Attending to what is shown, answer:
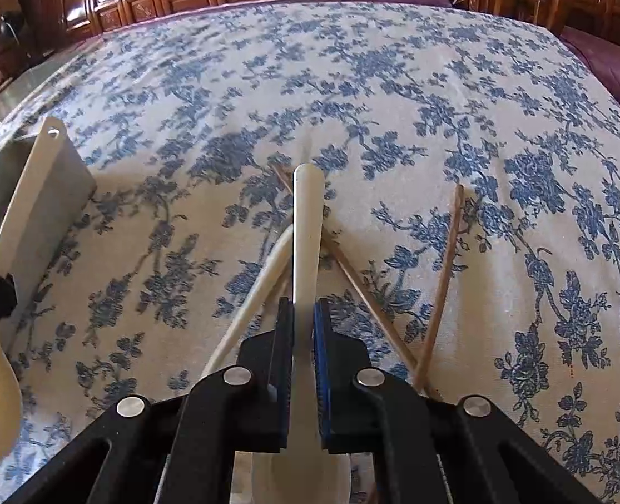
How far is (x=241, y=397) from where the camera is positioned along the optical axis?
0.076m

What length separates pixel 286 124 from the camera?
0.867ft

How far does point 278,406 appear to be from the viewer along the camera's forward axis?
0.076 m

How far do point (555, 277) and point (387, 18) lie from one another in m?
0.456

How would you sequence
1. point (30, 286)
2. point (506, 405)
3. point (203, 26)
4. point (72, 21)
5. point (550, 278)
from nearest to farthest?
point (506, 405) → point (550, 278) → point (30, 286) → point (203, 26) → point (72, 21)

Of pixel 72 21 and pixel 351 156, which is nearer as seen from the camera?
pixel 351 156

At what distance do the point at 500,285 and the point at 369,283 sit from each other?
72 mm

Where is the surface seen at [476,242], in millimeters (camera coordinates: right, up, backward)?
(96, 4, -181)

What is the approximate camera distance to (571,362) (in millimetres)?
131

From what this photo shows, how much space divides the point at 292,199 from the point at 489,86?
0.245m

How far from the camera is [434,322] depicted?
0.158 metres

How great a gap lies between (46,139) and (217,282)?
0.563ft

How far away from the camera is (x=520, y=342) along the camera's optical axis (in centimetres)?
14.3

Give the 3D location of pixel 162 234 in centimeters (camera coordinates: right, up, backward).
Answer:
(-9.5, 1.0, -20.8)

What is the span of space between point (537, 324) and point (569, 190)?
11.9 centimetres

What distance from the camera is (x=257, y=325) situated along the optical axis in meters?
0.169

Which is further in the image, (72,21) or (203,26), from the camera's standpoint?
(72,21)

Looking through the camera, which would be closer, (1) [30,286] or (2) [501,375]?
(2) [501,375]

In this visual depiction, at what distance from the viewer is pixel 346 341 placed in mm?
102

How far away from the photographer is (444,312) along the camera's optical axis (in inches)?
6.29

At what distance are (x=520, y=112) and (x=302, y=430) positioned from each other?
1.014ft

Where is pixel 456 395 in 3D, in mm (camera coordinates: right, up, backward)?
(66, -66, -135)

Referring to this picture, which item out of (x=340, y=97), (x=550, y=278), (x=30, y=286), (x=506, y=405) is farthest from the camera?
(x=340, y=97)
